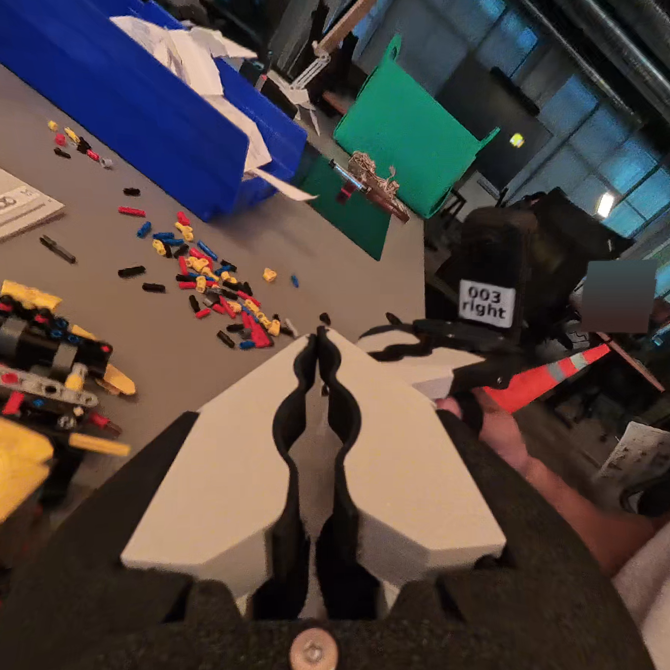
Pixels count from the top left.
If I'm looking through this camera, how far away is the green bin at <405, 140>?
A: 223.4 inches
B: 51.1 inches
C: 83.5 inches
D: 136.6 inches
B
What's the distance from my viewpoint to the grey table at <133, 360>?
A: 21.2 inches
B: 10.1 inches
B
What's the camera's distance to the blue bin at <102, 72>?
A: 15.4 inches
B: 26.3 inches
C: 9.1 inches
A
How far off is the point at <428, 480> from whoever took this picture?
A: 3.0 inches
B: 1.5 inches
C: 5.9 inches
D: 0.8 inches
A
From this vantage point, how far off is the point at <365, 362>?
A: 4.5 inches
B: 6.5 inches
A
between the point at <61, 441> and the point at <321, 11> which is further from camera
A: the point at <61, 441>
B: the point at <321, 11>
B
